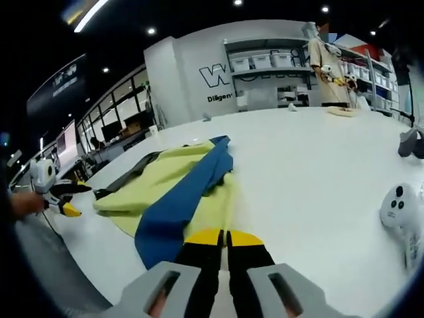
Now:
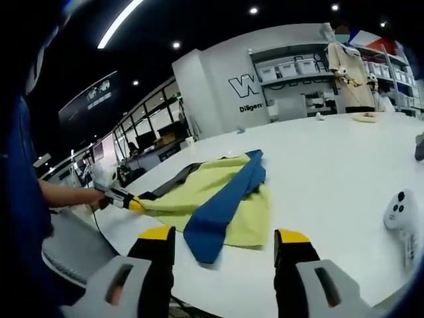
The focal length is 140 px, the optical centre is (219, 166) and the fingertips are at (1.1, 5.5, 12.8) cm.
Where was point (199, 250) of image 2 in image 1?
[150, 259]
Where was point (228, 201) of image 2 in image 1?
[186, 195]
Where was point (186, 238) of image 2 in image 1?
[136, 244]
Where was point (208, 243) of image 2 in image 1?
[161, 249]
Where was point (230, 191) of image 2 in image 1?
[190, 183]
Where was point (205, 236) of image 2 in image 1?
[158, 241]
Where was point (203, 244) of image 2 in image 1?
[154, 251]
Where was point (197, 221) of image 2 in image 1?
[149, 223]
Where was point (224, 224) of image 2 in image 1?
[180, 224]
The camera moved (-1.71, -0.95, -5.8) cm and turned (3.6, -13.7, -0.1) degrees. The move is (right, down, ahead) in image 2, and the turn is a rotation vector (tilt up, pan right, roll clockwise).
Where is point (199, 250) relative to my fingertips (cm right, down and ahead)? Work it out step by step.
In image 1: (150, 259)
Lens distortion: too large to triangulate
Depth ≈ 18.7 cm
Right of the camera ≈ -3.2 cm
Down from the camera ≈ 13.1 cm
From the fingertips = (right, down, depth) - fingertips = (-3.2, 13.1, 18.7) - (1.1, 5.5, 12.8) = (-4.3, 7.6, 5.9) cm
Between the fingers? no
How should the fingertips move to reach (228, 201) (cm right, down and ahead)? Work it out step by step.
In image 1: (186, 195)
Lens distortion: small
Without the rotation = (186, 195) rotated by (-3.6, 13.7, 0.1) degrees = (220, 203)
Shift in x = 220 - 228 = -8 px, too small to triangulate
Depth ≈ 27.3 cm
Right of the camera = (x - centre x) * depth / focal length = (228 - 219) * 27.3 / 140 = 1.8 cm
Down from the camera = (y - centre y) * depth / focal length = (201 - 166) * 27.3 / 140 = 6.8 cm
From the fingertips = (right, down, depth) - fingertips = (1.8, 6.8, 27.3) - (1.1, 5.5, 12.8) = (0.7, 1.3, 14.5) cm
Between the fingers? no
